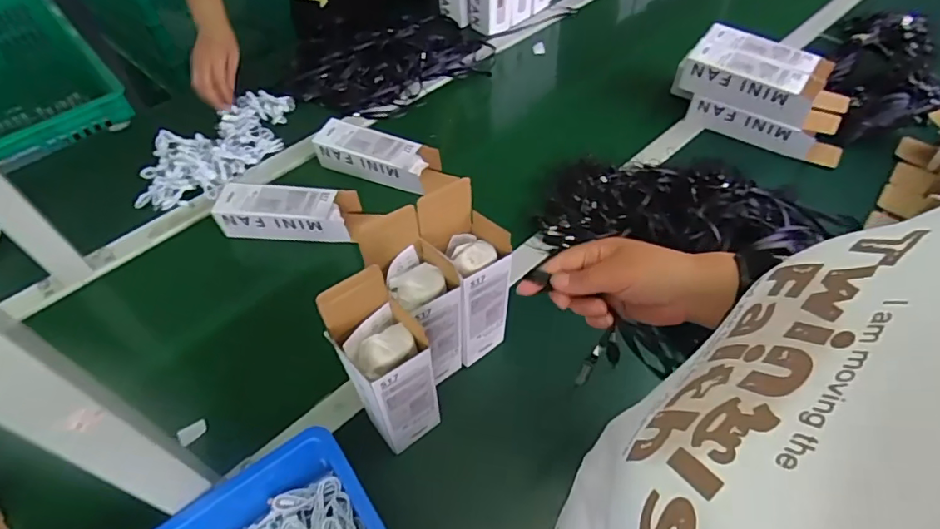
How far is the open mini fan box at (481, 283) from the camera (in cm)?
58.9
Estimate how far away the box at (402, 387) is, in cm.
52.1
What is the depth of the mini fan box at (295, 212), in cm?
79.7
